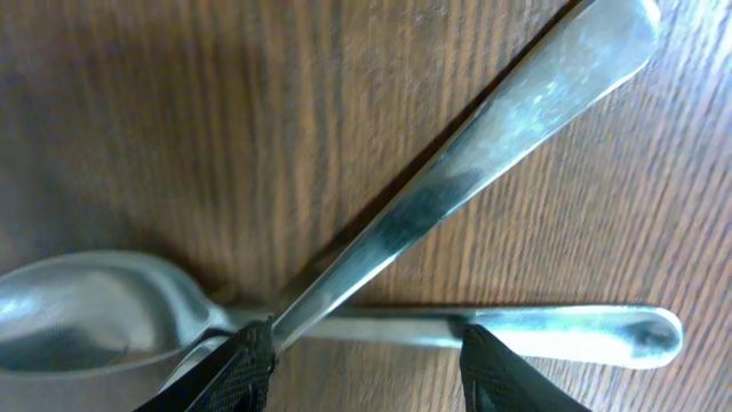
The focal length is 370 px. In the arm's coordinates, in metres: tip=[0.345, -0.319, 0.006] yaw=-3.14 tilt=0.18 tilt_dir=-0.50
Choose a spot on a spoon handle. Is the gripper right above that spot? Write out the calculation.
Spoon handle: at (598, 46)
Spot straight below the gripper: (369, 310)
Error right in the image ≈ 0.047 m
Error up in the image ≈ 0.070 m
Image right, in the arm's axes = (cos(yaw), sin(yaw)) = (cos(-3.14), sin(-3.14)) = (-1.000, -0.002)
Image up, in the arm's axes = (-sin(yaw), cos(yaw)) = (0.002, -1.000)
Move = error right × image right + error up × image up = 0.047 × (-1.000, -0.002) + 0.070 × (0.002, -1.000) = (-0.047, -0.070) m
New position = tip + move = (0.345, -0.319) + (-0.047, -0.070) = (0.298, -0.389) m
Length of the move = √((-0.047)² + (-0.070)²) = 0.084 m
Lined up (within 0.02 m)? 0.084 ≥ 0.02, so no
